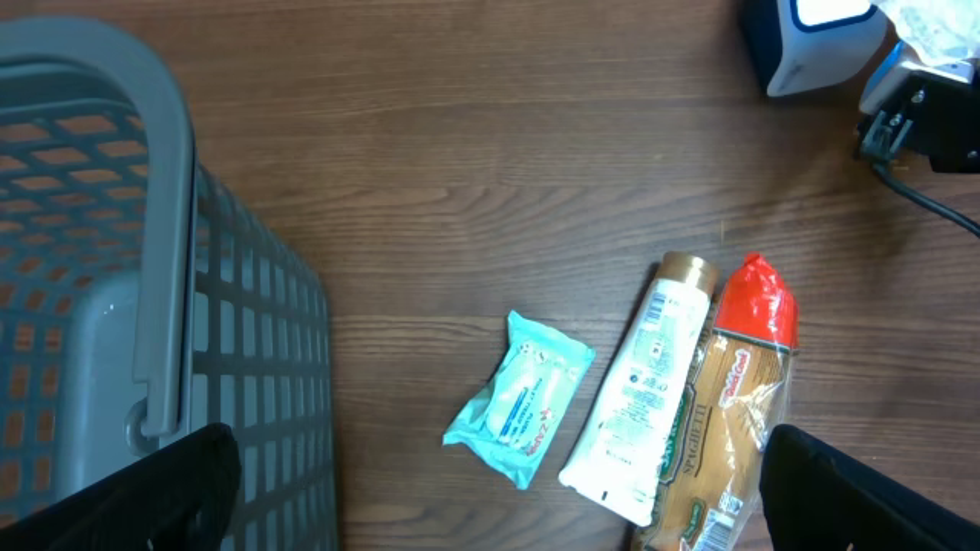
- fingertips to the teal packet at pixel <506, 423>: 0.315m
- side offset the orange-ended spaghetti pack at pixel <737, 391>: right by 0.186m
- left or right the grey basket at pixel <164, 303>: left
